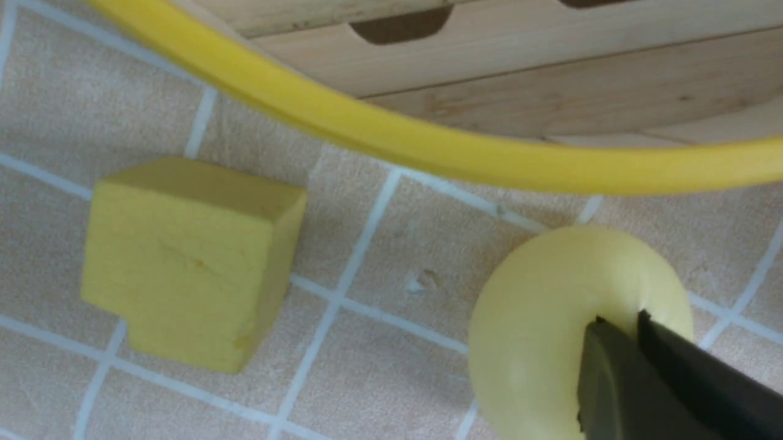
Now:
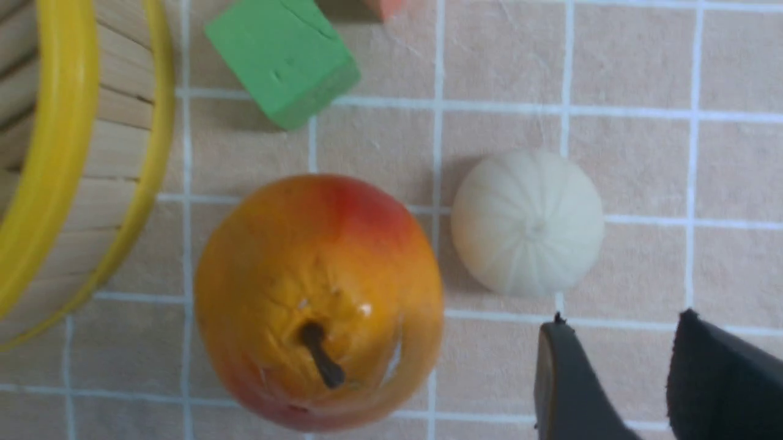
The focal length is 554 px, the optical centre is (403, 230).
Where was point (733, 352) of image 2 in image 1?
on the gripper
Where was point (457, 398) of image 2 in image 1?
out of view
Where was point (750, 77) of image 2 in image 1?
out of view
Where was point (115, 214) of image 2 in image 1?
out of view
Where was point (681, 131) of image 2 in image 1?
out of view
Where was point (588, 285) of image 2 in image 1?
out of view
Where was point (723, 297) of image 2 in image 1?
out of view
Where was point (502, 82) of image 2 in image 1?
out of view
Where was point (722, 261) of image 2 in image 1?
out of view
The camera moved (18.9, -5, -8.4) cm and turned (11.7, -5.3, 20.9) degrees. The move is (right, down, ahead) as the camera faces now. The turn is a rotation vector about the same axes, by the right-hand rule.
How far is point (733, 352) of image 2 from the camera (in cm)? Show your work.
In image 1: it moves with the camera, so can't triangulate
Estimated depth ≈ 9.3 cm
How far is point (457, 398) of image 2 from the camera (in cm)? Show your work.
In image 1: out of view, so can't triangulate
Estimated depth ≈ 22.0 cm
